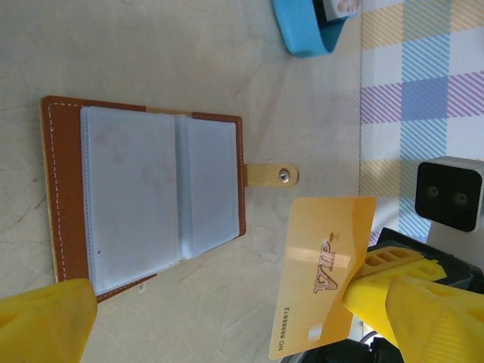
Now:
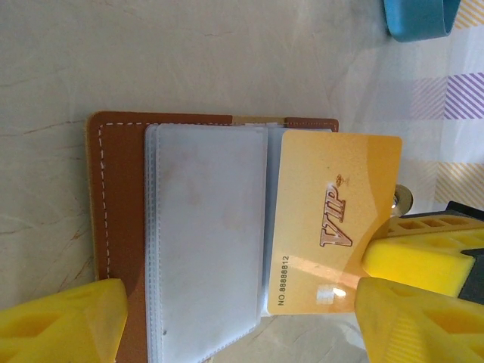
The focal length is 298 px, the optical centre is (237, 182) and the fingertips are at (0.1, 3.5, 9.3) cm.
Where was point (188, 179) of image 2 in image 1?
[112, 145]
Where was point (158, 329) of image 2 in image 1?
[94, 248]
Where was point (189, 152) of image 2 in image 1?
[112, 126]
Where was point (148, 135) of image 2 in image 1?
[82, 113]
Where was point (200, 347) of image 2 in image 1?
[128, 270]
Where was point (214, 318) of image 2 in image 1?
[138, 249]
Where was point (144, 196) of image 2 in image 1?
[82, 155]
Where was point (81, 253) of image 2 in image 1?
[39, 192]
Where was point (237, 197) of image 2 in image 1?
[152, 163]
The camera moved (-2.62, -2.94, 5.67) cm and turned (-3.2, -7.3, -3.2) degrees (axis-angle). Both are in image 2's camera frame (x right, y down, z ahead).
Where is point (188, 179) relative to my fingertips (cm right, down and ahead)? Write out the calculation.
Match in image 1: (112, 145)
Lens distortion: small
Without the rotation = (112, 145) rotated by (3.2, 7.3, 3.2) degrees = (156, 124)
Shift in y = 124 − 179 = -55 px
Pixels from centre = 124 − 182 = -58 px
Depth = (focal length × move down − pixels from centre × move ahead) / shift = (298 × (-2.94) − (-58) × 5.67) / (-55) = (-876.12 − (-328.86)) / (-55) = -547.26 / (-55) = 10.0 cm
Right of the camera = (x − centre x) × depth / focal length = (188 − 237) × 10.0 / 298 = -1.6 cm
Down from the camera = (y − centre y) × depth / focal length = (179 − 182) × 10.0 / 298 = -0.1 cm
From the fingertips = (right, down, depth) − fingertips = (-1.6, -0.1, 10.0) − (0.1, 3.5, 9.3) = (-1.7, -3.6, 0.7) cm
Between the fingers? no
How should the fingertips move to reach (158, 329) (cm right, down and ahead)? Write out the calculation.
Match in image 1: (94, 248)
Lens distortion: small
Without the rotation = (94, 248) rotated by (3.2, 7.3, 3.2) degrees = (137, 221)
Shift in y = 221 − 329 = -108 px
Pixels from centre = 221 − 182 = 39 px
Depth = (focal length × move down − pixels from centre × move ahead) / shift = (298 × (-2.94) − 39 × 5.67) / (-108) = (-876.12 − 221.13) / (-108) = -1097.25 / (-108) = 10.2 cm
Right of the camera = (x − centre x) × depth / focal length = (158 − 237) × 10.2 / 298 = -2.7 cm
Down from the camera = (y − centre y) × depth / focal length = (329 − 182) × 10.2 / 298 = 5.0 cm
From the fingertips = (right, down, depth) − fingertips = (-2.7, 5.0, 10.2) − (0.1, 3.5, 9.3) = (-2.8, 1.5, 0.9) cm
Between the fingers? maybe
